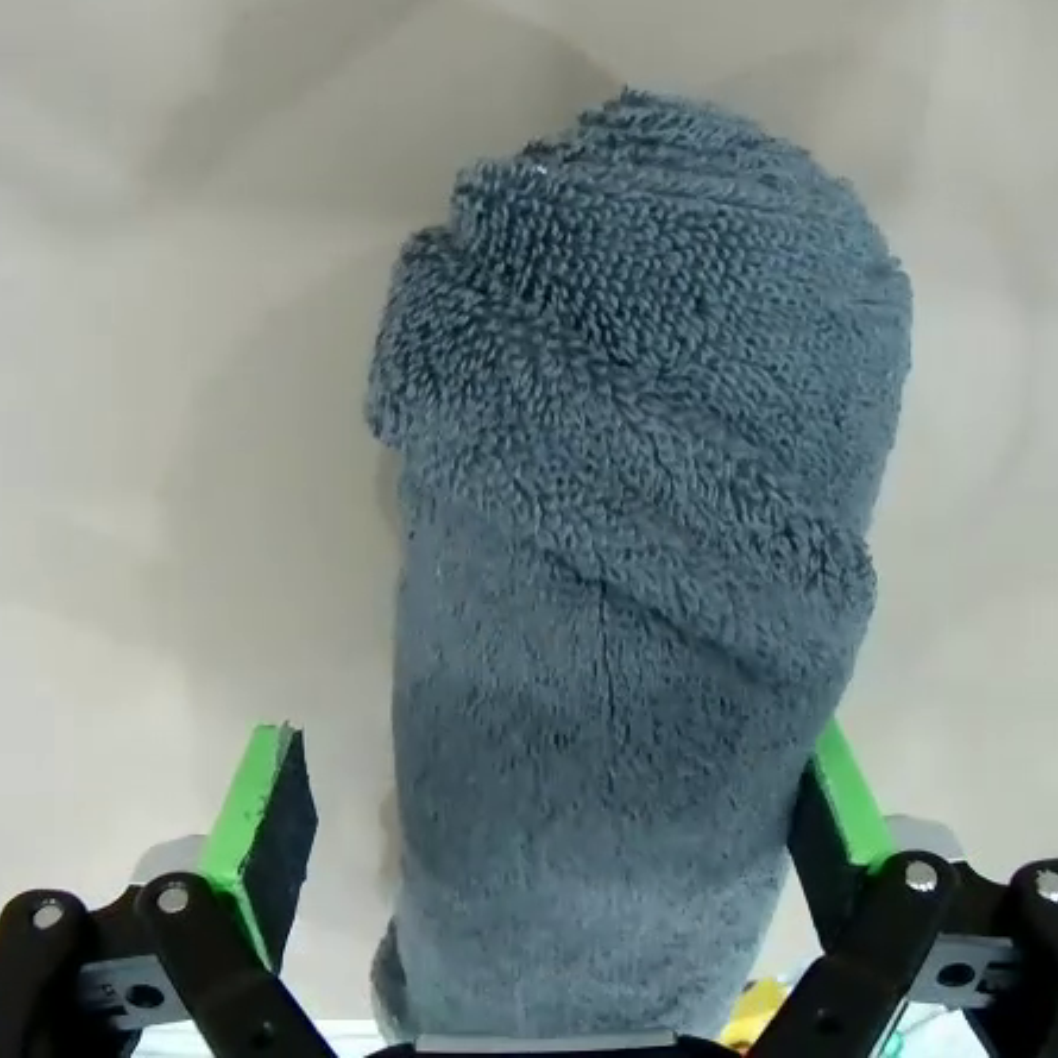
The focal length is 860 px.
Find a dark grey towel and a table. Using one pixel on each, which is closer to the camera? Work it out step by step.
Dark grey towel: at (640, 633), depth ≈ 10.9 cm
Table: at (58, 512), depth ≈ 15.2 cm
Compare the depths: 10.9 < 15.2
Answer: dark grey towel
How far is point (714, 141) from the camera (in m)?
0.108
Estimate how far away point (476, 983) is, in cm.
12.9
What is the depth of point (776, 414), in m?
0.105
